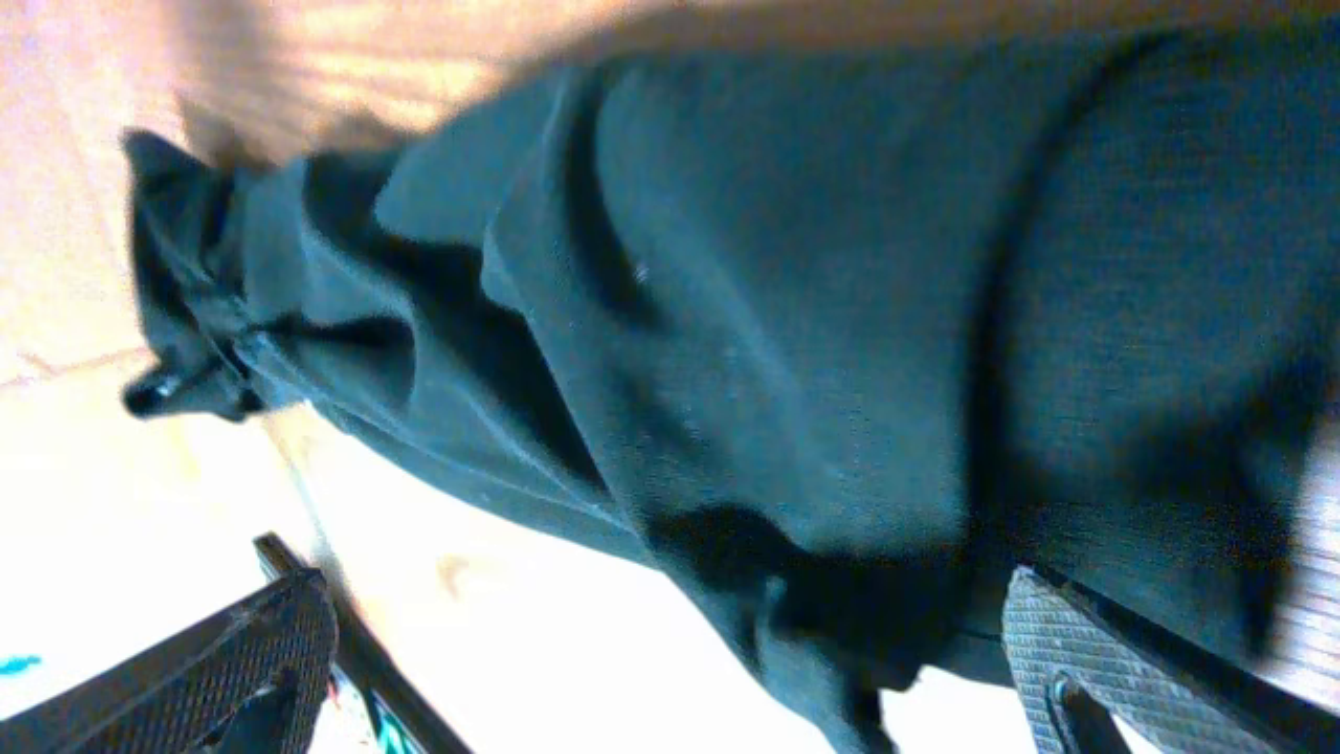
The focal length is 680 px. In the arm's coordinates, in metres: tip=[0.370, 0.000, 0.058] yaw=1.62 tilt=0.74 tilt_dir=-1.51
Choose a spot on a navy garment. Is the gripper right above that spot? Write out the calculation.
Navy garment: pixel (849, 327)
Spot straight below the gripper: (820, 494)
Gap right in the picture ≈ 0.005 m
Gap up in the picture ≈ 0.035 m
Picture right, in the arm's axes = (cos(yaw), sin(yaw)) = (cos(1.62), sin(1.62)) = (-0.049, 0.999)
Picture up, in the arm's axes = (-sin(yaw), cos(yaw)) = (-0.999, -0.049)
Move = gap right * picture right + gap up * picture up = 0.005 * (-0.049, 0.999) + 0.035 * (-0.999, -0.049) = (-0.035, 0.003) m
New position = tip + move = (0.370, 0.000) + (-0.035, 0.003) = (0.335, 0.003) m
Length of the move = sqrt((-0.035)^2 + 0.003^2) = 0.035 m
Lined up (within 0.02 m)? 0.035 >= 0.02, so no
